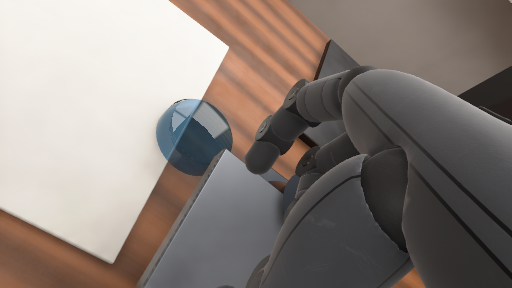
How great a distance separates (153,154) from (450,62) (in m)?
1.663

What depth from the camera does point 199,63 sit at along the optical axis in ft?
1.326

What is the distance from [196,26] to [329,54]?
0.222 meters

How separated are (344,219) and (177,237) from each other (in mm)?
166

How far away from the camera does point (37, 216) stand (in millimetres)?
251

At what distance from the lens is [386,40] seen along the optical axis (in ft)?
5.455

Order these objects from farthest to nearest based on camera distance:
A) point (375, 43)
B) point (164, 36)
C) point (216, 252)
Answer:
point (375, 43), point (164, 36), point (216, 252)

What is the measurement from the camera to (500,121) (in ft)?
0.269

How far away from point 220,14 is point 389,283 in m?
0.436

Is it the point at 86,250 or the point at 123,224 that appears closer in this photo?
the point at 86,250

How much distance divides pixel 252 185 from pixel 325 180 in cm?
19.2

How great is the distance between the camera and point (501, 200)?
0.060 m

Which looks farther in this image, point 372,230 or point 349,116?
point 349,116

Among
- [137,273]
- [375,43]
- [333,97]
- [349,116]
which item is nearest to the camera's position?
[349,116]

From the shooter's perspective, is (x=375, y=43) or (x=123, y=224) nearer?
(x=123, y=224)

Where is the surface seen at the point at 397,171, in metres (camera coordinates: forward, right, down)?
(0.082, 0.031, 0.006)

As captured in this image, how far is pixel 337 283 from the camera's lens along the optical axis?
8.7 cm

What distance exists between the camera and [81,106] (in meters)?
0.304

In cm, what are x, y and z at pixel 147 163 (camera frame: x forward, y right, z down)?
(31.5, -9.1, 1.6)

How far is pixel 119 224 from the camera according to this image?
0.279 m

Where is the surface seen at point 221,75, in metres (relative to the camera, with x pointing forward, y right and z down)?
(0.421, -0.039, -0.077)

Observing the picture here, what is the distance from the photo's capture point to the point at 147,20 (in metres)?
0.388

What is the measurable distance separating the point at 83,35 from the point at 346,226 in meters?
0.327
